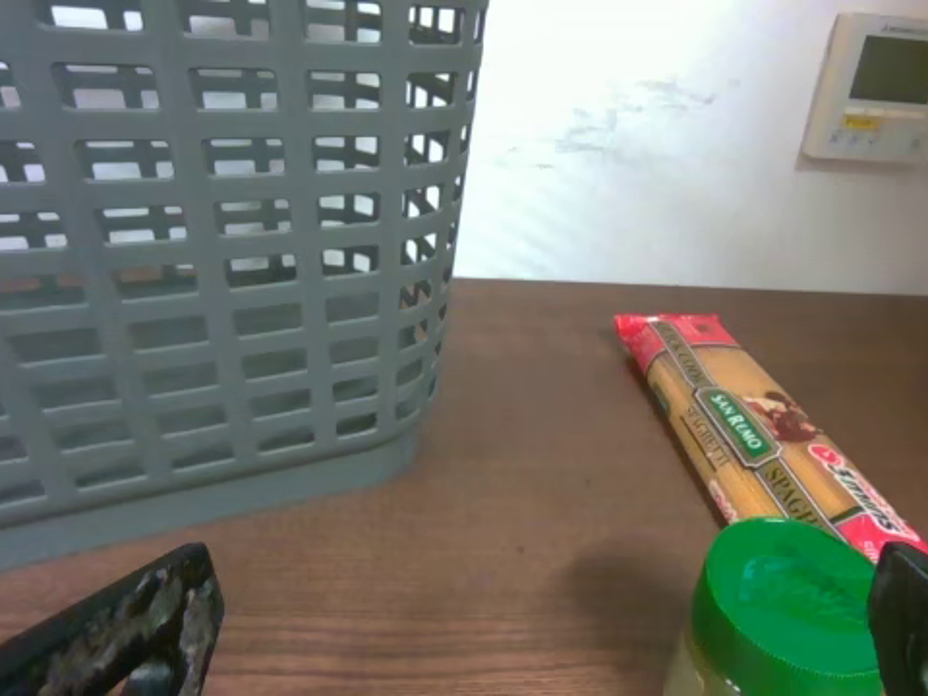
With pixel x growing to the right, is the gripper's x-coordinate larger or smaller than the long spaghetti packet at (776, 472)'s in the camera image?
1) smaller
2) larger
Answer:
1
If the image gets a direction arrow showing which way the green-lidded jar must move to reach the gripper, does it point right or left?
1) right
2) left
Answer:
2
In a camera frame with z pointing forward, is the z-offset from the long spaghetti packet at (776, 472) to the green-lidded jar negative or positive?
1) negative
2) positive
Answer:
1
